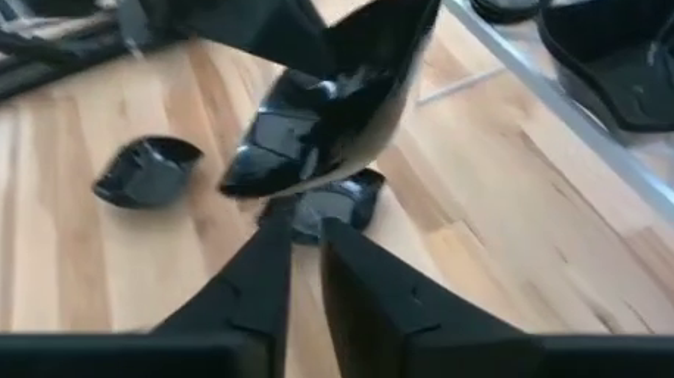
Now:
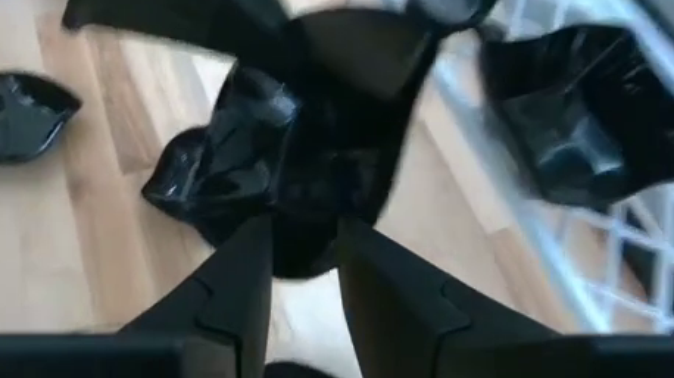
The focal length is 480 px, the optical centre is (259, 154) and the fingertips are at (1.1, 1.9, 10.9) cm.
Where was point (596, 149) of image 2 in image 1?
out of view
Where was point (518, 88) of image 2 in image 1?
[593, 50]
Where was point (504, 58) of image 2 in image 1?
[561, 19]
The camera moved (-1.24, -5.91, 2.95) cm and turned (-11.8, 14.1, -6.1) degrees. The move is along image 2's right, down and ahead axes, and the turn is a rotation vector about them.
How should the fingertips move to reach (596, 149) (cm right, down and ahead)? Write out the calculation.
In image 1: out of view, so can't triangulate
Depth ≈ 23.2 cm
Right of the camera ≈ 16.5 cm
Down from the camera ≈ -0.2 cm
Offset = (right, down, depth) - fingertips = (16.5, -0.2, 23.2) - (1.1, 1.9, 10.9) = (15.4, -2.1, 12.3) cm
Would closing now pinch that exact spot? no
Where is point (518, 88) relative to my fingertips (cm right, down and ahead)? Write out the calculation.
In image 1: (593, 50)
Lens distortion: small
With the camera's turn undone = (593, 50) rotated by (11.8, -14.1, 6.1) degrees = (467, -10)
Shift in y = -10 - 88 = -98 px
Pixels from centre = -10 - 154 = -164 px
Depth = (focal length · move down - pixels from centre · move ahead) / shift = (480 · (-5.91) - (-164) · 2.95) / (-98) = (-2836.8 - (-483.8)) / (-98) = -2353 / (-98) = 24.0 cm
Right of the camera = (x - centre x) · depth / focal length = (518 - 259) · 24.0 / 480 = 12.9 cm
Down from the camera = (y - centre y) · depth / focal length = (88 - 154) · 24.0 / 480 = -3.3 cm
Offset = (right, down, depth) - fingertips = (12.9, -3.3, 24.0) - (1.1, 1.9, 10.9) = (11.8, -5.2, 13.1) cm
Would closing now pinch that exact spot? no
